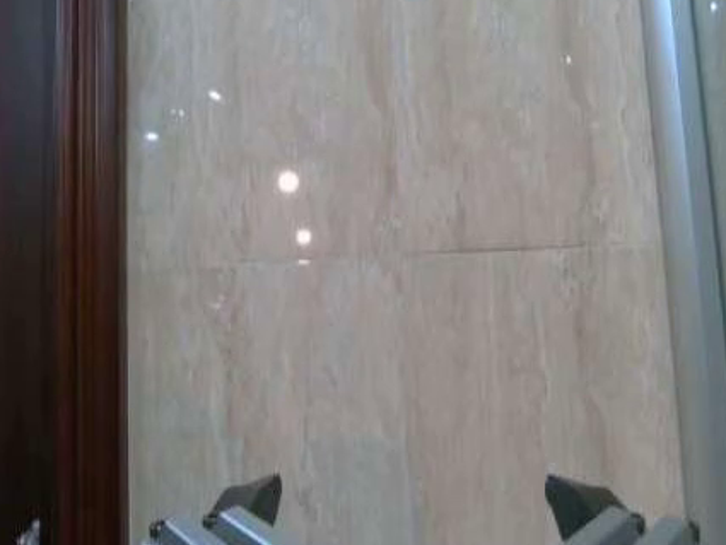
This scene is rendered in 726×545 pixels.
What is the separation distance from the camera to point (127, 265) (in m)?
0.48

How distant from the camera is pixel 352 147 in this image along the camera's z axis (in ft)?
1.69

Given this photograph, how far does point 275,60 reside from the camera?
0.53 meters

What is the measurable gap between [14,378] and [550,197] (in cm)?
54.6

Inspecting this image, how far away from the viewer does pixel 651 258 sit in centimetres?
50.7

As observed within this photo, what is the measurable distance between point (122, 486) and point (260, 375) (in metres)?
0.13

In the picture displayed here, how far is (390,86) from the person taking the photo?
525 millimetres

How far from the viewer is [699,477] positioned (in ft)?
1.49

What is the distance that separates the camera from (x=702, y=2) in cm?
50.4

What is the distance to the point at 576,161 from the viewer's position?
1.705ft

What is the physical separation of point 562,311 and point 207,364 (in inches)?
12.57

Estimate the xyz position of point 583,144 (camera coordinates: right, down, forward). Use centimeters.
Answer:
(21.2, -9.2, 52.3)

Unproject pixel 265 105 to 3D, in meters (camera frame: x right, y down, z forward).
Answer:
(-0.088, -0.115, 0.519)

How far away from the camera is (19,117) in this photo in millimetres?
603

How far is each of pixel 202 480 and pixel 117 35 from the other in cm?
30.3

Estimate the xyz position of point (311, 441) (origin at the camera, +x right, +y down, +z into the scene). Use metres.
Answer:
(-0.043, 0.109, 0.474)

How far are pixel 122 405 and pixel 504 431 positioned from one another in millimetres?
325

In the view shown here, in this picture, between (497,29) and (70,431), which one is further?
(497,29)

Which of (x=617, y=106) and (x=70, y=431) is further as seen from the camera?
(x=617, y=106)

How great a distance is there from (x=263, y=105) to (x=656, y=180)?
375 mm
